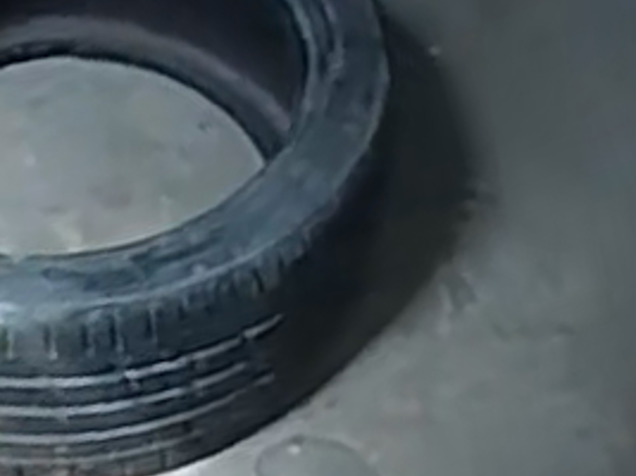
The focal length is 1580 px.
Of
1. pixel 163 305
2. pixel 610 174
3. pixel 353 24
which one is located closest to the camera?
pixel 163 305

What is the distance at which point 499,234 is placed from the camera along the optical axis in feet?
5.081

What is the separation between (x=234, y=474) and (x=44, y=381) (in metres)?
0.230

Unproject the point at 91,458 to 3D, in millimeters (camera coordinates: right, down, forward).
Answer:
(-190, 186, 1323)

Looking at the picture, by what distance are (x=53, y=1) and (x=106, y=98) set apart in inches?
5.05

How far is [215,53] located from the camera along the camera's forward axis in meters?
1.705

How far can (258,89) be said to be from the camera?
1.734m

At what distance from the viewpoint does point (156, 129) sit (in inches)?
64.19

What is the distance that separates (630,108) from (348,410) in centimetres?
46.9

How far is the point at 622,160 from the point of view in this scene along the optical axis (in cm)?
161.6

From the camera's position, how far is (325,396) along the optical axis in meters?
1.416

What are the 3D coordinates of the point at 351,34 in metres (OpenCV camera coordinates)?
(0.029, -0.176, 1.380)

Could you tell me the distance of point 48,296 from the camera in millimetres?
1192

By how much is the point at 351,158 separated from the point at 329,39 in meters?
0.165

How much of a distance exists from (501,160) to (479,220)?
0.074 meters

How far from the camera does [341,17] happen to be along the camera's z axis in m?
1.378

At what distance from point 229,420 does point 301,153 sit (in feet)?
0.779

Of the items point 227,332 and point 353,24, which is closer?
point 227,332

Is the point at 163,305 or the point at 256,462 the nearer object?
the point at 163,305

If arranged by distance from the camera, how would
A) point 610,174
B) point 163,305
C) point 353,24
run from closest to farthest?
1. point 163,305
2. point 353,24
3. point 610,174

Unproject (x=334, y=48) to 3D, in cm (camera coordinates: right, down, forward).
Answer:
(1.4, -16.3, 137.5)

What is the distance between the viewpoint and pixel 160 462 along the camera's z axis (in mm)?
1357

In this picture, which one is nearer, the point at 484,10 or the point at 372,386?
the point at 372,386
